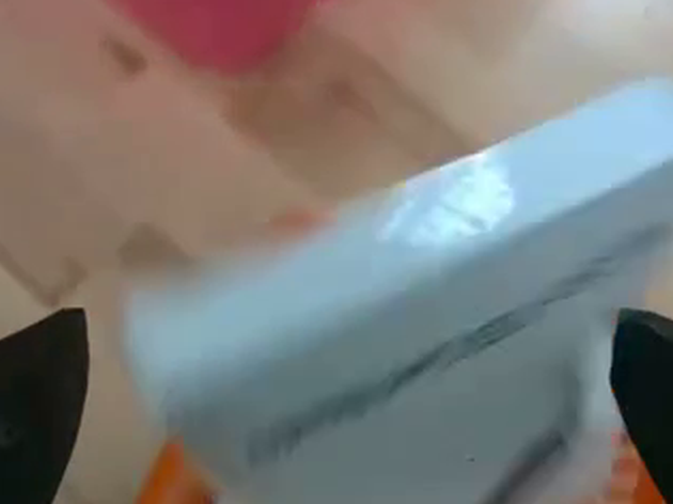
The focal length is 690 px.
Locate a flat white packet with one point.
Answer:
[432,308]

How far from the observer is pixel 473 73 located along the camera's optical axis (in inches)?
10.81

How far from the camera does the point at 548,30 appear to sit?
0.938 ft

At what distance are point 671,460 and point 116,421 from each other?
0.544ft

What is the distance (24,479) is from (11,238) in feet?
0.545

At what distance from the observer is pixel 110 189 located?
24.0cm

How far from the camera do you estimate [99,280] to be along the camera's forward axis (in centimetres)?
22.9

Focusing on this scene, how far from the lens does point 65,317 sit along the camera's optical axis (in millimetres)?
99

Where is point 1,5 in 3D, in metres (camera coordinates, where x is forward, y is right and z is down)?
(0.259, -0.130, -0.096)

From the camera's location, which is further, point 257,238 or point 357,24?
point 357,24

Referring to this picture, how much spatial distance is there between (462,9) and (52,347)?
0.242m

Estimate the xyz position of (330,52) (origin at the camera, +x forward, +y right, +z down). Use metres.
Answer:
(0.270, -0.003, -0.078)

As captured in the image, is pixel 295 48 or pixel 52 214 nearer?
pixel 52 214

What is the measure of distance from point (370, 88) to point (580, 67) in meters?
0.087

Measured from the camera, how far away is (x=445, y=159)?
260 mm

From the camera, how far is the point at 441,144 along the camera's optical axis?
10.31 inches

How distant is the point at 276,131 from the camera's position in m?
0.256
